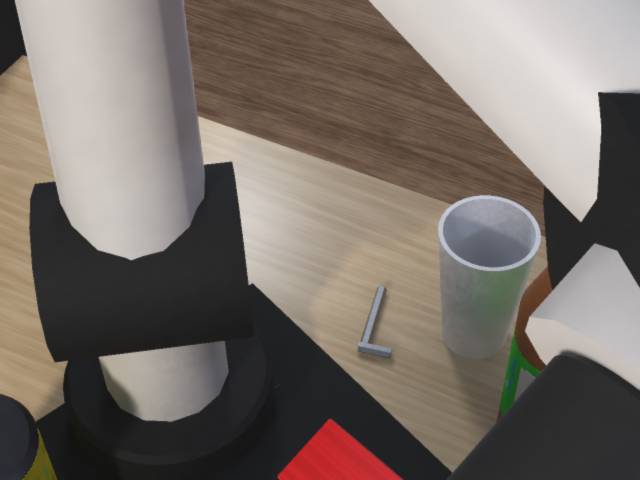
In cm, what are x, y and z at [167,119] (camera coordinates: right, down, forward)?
(-7.6, -6.0, 55.5)

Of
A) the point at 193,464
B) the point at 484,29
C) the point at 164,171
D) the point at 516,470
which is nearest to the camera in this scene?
the point at 516,470

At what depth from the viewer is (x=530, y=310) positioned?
612 millimetres

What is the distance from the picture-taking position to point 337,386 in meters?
0.76

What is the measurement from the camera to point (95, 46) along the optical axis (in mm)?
515

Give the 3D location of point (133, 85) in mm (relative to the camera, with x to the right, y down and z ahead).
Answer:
(-89, -74, 532)

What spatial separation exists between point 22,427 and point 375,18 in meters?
1.55

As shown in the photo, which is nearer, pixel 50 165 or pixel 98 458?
pixel 98 458

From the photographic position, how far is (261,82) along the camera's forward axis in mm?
1934

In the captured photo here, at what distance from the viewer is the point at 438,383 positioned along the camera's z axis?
758mm

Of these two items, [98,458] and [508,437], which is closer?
[508,437]

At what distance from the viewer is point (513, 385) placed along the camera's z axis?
0.66m

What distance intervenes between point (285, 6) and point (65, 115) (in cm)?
158.3

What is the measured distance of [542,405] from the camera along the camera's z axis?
0.31 meters

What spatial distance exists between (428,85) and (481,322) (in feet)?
4.06

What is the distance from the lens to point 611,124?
30.6 centimetres

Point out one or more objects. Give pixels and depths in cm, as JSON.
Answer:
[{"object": "hex key", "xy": [371, 327], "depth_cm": 78.2}]

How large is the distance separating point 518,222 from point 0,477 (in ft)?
1.17
